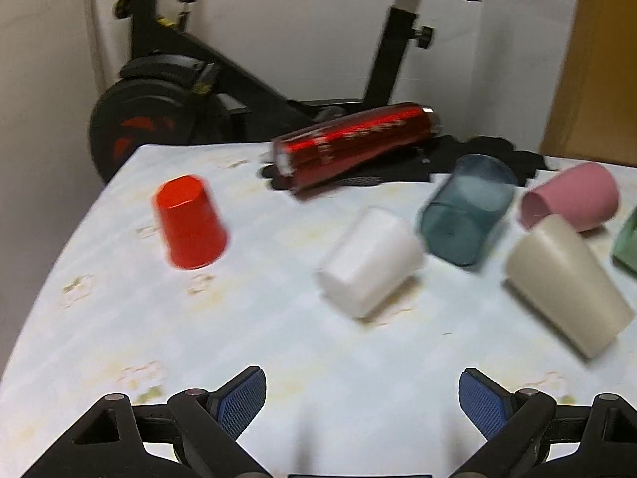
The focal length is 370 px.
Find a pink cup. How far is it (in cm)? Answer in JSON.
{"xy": [573, 195], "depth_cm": 31.8}
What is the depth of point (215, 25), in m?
0.809
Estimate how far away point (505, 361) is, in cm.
26.4
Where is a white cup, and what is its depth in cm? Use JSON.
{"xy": [370, 262], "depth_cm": 25.6}
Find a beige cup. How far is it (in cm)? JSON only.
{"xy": [568, 282], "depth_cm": 24.9}
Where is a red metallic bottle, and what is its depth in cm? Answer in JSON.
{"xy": [355, 146], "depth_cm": 37.0}
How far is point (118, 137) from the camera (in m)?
0.767
